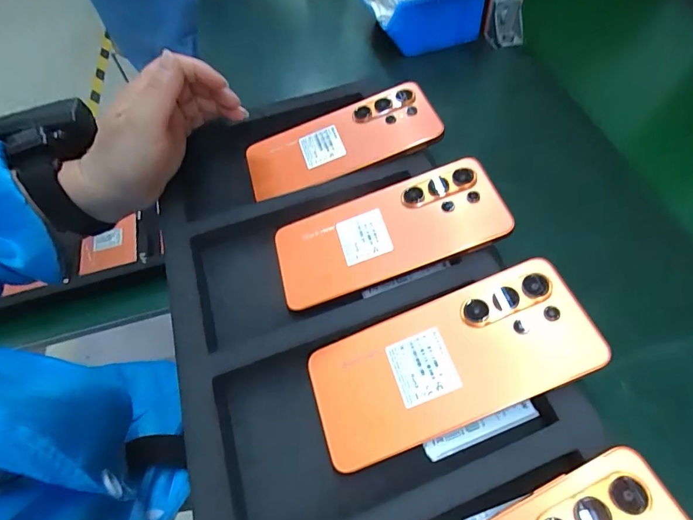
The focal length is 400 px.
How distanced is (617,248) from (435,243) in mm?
166

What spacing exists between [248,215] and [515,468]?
0.25 meters

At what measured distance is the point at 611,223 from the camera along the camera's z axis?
31.5 cm

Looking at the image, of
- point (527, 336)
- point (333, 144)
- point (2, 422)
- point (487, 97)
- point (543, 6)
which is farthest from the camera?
point (543, 6)

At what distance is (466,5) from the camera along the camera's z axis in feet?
1.47

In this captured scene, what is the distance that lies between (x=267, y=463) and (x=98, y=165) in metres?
0.24

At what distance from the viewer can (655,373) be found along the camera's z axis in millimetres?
242

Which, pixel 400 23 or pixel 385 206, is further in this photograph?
pixel 400 23

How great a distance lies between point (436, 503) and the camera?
19.3 cm

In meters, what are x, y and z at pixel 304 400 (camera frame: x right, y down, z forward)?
(-0.025, 0.091, 0.255)

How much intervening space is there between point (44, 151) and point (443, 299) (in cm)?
30.1

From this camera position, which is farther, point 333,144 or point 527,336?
point 333,144

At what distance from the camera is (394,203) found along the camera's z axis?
0.30m

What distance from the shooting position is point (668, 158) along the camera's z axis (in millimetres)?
1304

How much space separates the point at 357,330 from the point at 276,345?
0.05m

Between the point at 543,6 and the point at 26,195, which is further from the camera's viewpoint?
the point at 543,6

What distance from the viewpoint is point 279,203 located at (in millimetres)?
327

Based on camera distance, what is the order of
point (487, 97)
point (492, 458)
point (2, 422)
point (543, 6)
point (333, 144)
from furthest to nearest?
point (543, 6), point (487, 97), point (333, 144), point (492, 458), point (2, 422)

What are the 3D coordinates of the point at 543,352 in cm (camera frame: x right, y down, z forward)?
(11.6, 5.4, 22.0)

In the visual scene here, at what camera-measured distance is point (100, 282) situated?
1.996ft

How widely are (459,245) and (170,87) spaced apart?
9.06 inches

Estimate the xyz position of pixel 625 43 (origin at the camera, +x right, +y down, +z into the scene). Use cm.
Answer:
(80.4, -61.9, 108.4)

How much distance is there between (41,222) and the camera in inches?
12.23
